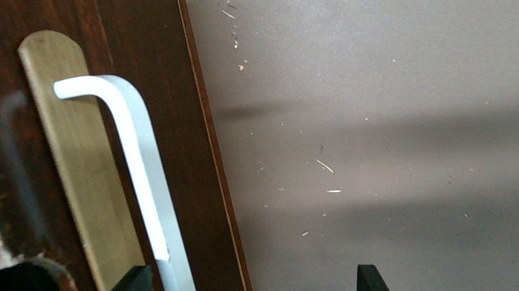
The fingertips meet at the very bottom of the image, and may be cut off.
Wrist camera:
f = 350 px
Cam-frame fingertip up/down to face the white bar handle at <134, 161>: up
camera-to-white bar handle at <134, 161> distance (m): 0.153
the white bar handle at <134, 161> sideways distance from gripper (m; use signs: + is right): -0.052
